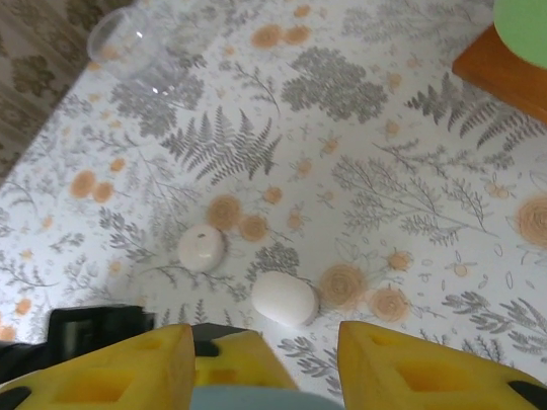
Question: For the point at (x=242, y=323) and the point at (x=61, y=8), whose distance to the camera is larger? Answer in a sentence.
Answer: The point at (x=61, y=8) is the more distant one.

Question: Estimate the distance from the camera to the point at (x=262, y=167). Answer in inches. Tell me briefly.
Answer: 16.8 inches or so.

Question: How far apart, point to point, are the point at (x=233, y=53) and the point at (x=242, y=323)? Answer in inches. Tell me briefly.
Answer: Around 13.3 inches, point to point.

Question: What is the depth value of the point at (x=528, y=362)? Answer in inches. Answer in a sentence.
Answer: I'd say 11.6 inches.

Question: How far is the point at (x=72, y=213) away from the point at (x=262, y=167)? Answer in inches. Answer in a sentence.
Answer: The distance is about 10.2 inches.

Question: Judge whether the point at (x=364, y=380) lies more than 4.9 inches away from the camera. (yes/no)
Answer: no

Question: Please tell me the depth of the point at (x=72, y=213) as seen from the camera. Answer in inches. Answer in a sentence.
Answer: It's roughly 19.5 inches from the lens.

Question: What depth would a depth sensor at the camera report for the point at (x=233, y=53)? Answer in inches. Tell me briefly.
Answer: Depth: 19.9 inches.

